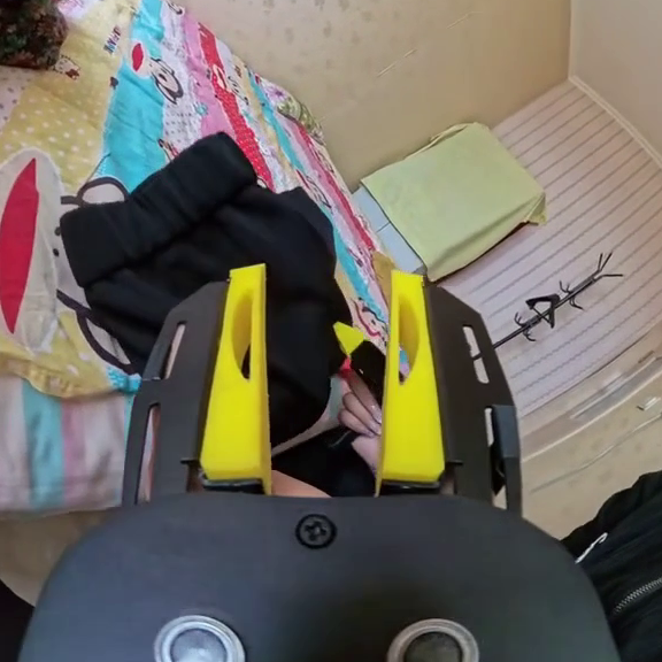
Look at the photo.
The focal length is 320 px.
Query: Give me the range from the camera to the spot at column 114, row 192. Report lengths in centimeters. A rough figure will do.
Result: Approx. 30 centimeters
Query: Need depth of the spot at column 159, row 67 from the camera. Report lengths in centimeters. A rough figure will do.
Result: Approx. 53 centimeters
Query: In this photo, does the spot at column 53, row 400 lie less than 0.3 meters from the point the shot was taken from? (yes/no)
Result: Yes
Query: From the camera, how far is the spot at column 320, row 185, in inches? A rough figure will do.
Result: Approx. 47 inches
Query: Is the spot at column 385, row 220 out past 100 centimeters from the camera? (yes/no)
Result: Yes
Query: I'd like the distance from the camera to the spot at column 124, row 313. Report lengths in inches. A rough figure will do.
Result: Approx. 9 inches
